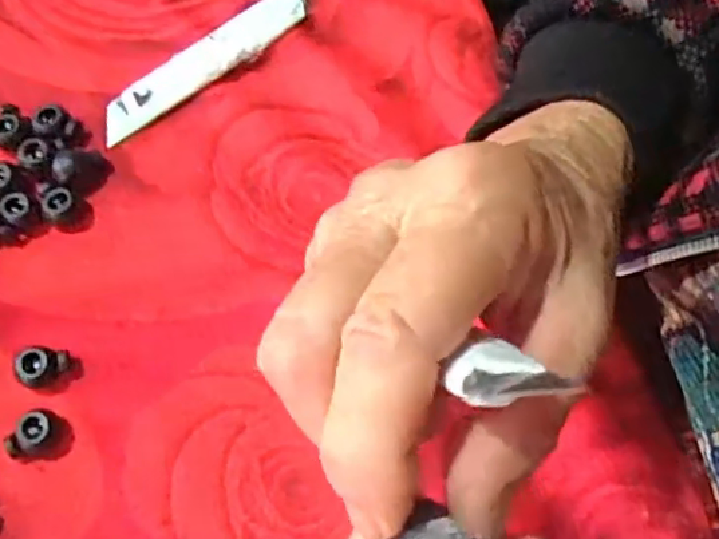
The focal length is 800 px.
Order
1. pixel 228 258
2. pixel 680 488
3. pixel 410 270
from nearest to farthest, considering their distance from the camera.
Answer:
pixel 410 270, pixel 680 488, pixel 228 258

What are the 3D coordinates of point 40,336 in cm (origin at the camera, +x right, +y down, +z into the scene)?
(-12.0, 2.5, 30.4)

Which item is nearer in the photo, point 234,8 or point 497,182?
point 497,182

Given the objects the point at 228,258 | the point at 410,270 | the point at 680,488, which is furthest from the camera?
the point at 228,258

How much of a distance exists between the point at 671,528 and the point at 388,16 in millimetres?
229

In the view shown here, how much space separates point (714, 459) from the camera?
27.0cm

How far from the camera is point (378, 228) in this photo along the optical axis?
0.175 meters

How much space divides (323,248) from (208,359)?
14.1cm

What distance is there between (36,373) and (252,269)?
87 mm

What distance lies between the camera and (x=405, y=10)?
1.139 feet

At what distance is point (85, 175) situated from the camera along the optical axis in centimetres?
31.8

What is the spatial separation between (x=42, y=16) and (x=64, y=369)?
16.3 cm

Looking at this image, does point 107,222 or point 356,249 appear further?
point 107,222

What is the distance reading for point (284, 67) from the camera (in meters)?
0.338

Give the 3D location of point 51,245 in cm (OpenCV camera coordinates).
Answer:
(-12.0, -1.0, 31.3)

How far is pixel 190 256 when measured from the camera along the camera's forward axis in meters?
0.315

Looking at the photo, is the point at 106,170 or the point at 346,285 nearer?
the point at 346,285

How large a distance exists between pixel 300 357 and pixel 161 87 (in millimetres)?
208

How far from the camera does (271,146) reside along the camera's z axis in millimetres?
324

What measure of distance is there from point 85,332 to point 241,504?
88 millimetres

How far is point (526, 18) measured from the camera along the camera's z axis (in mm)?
273

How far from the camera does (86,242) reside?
1.029 feet

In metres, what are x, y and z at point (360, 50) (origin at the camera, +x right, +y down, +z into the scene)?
(0.001, -0.093, 0.339)
